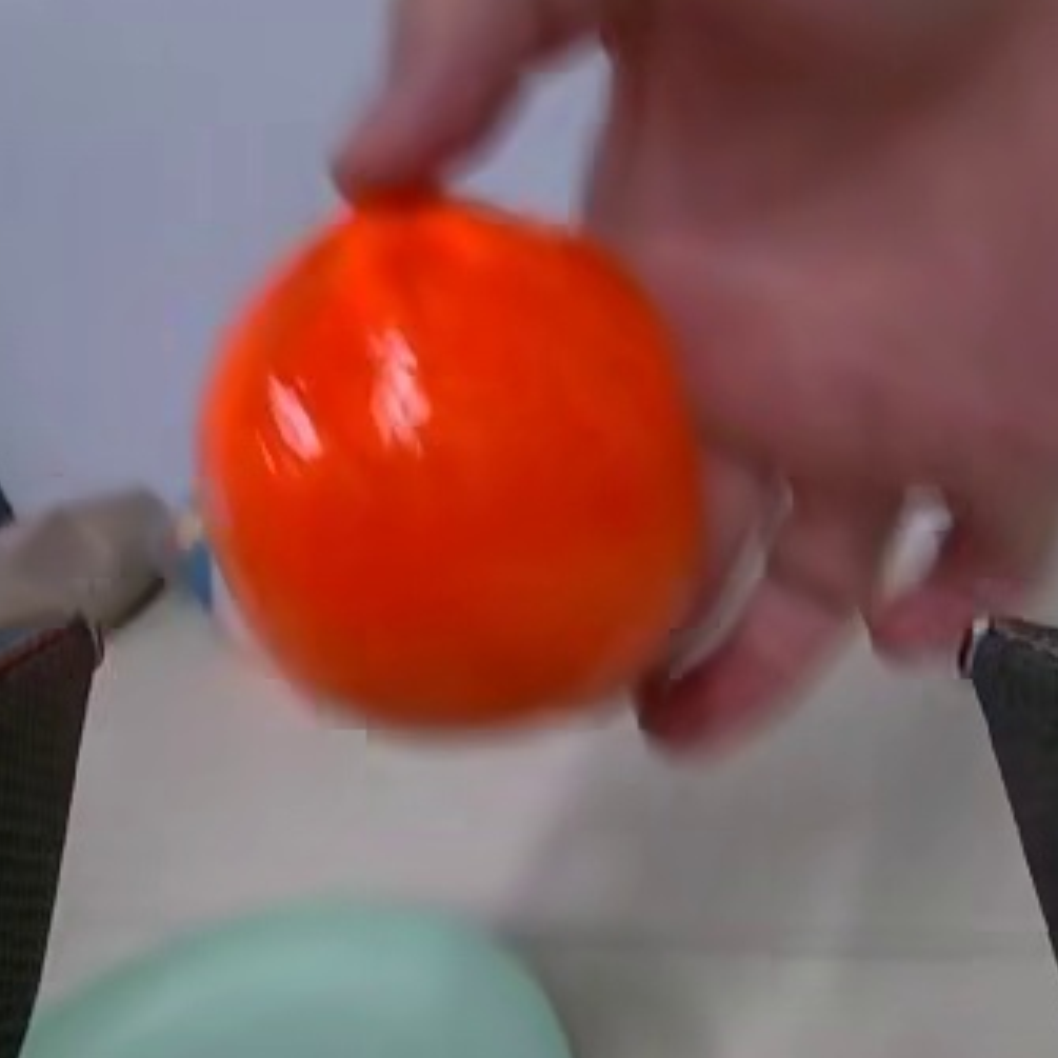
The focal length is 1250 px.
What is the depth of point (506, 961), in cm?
31.7
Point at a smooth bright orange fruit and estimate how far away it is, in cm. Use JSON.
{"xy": [446, 462], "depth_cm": 12.3}
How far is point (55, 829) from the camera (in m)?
0.09
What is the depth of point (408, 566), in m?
0.12
